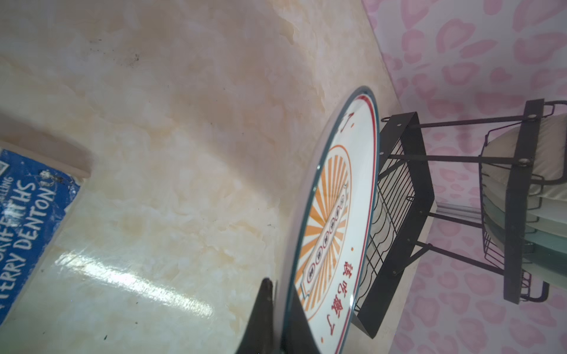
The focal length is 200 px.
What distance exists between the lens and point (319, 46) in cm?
36.4

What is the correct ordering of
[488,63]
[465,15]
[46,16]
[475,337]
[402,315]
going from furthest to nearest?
1. [402,315]
2. [475,337]
3. [488,63]
4. [465,15]
5. [46,16]

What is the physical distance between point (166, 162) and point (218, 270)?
15.8cm

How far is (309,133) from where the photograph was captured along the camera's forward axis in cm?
36.4

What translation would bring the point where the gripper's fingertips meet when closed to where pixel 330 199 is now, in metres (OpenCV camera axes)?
(0.042, -0.035, 0.054)

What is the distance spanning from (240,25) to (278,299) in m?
0.317

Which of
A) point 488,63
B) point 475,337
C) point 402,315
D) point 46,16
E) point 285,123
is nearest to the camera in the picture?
point 46,16

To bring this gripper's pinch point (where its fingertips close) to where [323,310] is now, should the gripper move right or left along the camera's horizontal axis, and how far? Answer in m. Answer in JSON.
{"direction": "right", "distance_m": 0.041}

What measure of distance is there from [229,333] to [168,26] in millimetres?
396

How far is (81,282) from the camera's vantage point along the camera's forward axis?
7.91 inches

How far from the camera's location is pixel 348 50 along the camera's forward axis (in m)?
0.411

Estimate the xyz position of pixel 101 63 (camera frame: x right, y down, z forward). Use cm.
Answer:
(-17.3, -10.6, 19.6)

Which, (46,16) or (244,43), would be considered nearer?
(46,16)

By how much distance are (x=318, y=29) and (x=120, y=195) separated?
39.3 centimetres

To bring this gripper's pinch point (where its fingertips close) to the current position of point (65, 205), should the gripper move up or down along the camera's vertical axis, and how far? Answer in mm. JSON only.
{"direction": "up", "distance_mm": 29}

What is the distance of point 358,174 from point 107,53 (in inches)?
10.74

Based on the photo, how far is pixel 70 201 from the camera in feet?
0.544

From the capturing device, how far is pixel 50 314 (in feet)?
0.623

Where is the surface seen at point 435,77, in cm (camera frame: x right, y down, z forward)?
(39.7, -23.1, 49.0)

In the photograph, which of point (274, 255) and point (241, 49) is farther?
point (274, 255)

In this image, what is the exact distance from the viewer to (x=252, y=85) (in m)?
0.292

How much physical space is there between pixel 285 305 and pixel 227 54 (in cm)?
28.8

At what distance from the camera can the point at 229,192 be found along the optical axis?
0.932 ft

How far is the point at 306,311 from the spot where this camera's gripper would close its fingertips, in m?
0.068

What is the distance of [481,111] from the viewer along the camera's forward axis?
0.492m

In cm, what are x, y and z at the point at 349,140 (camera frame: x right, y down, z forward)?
(5.6, -2.6, 15.0)
